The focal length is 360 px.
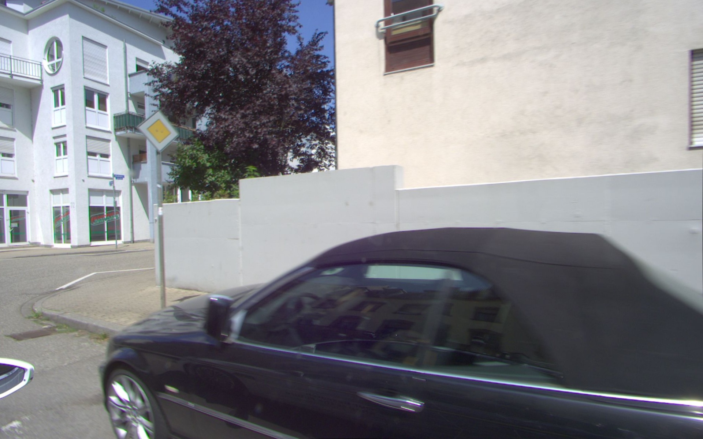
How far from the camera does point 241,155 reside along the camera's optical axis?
27.4 feet

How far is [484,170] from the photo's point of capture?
20.6 feet

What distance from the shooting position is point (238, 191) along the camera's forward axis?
7.83 m

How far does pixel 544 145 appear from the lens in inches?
231

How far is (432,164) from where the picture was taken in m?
6.62

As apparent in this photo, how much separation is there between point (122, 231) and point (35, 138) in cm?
748

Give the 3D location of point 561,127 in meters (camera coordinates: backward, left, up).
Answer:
(-5.76, -3.36, 1.51)

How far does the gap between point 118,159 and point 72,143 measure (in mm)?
2517

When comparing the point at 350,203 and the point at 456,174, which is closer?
the point at 350,203

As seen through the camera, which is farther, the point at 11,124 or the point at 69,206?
the point at 69,206

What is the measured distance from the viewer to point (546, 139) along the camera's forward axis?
5.84 metres

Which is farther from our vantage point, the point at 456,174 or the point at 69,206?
the point at 69,206

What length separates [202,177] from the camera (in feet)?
30.0

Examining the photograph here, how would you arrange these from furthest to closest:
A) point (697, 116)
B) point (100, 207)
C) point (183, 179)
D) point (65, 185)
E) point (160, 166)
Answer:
point (100, 207) > point (160, 166) > point (65, 185) > point (183, 179) > point (697, 116)

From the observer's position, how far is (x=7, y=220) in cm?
2106

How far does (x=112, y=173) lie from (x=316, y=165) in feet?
57.6

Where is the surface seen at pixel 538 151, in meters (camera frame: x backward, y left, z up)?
(-5.92, -3.07, 1.18)

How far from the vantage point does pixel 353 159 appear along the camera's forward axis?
7276 mm

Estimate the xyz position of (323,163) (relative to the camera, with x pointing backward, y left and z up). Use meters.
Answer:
(-12.27, 0.96, 2.07)

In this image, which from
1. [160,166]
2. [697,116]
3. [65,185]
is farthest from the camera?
[160,166]

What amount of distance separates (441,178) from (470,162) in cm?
56

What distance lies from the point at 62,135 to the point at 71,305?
797 inches

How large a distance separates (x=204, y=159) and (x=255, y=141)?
4.62 ft
